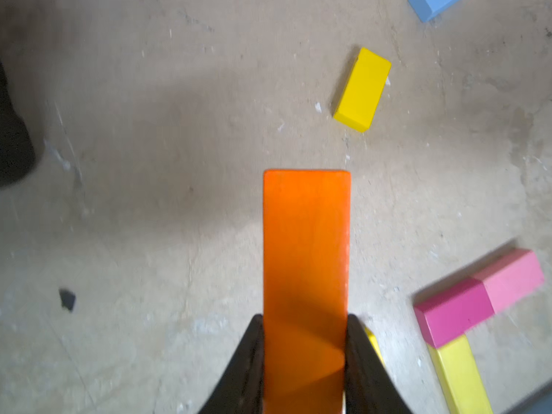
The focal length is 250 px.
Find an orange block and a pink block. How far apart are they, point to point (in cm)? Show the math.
Orange block: at (305, 197), depth ~ 7.9 cm
Pink block: at (454, 310), depth ~ 19.9 cm
Difference across the image ~ 14.9 cm
Depth difference = 19.9 - 7.9 = 12.0 cm
Total distance = sqrt(difference across the image**2 + depth difference**2) = sqrt(14.9**2 + 12.0**2) = 19.1 cm
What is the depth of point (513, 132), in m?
0.25
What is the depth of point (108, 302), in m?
0.17
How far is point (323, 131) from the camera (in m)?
0.21
